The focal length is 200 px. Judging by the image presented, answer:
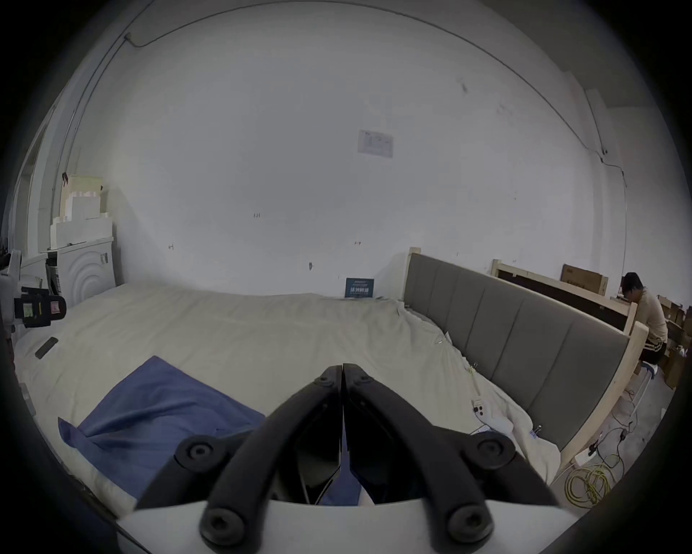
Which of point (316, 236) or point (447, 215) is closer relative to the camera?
point (316, 236)

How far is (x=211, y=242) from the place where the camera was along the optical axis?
1081 millimetres

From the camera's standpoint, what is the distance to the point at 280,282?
1.20m

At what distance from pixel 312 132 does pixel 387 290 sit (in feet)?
3.61

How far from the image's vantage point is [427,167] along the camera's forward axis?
3.800 feet

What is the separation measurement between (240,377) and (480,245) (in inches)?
66.01

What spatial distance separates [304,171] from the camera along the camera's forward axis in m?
1.07

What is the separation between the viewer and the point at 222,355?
543mm

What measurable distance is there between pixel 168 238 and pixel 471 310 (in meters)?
1.72

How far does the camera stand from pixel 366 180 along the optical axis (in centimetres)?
113.6

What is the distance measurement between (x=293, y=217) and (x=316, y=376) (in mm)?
897

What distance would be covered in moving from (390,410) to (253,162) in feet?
4.33

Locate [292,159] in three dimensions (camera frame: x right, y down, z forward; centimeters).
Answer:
(-31.2, -69.1, 104.3)

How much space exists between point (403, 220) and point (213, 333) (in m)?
1.18

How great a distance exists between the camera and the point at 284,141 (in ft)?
3.30

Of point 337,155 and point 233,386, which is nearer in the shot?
point 233,386

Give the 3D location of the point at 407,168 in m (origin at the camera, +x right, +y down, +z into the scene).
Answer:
(0.385, -0.690, 1.145)

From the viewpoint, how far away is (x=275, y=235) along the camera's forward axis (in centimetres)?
113.8

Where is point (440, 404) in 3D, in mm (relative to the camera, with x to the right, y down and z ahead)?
(240, 325, 423)

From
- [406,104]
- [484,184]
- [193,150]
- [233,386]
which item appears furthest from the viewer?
[484,184]

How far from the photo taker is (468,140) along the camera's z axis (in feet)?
3.72

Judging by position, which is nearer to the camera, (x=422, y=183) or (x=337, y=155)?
(x=337, y=155)

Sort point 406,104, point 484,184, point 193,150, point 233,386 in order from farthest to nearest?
point 484,184, point 406,104, point 193,150, point 233,386
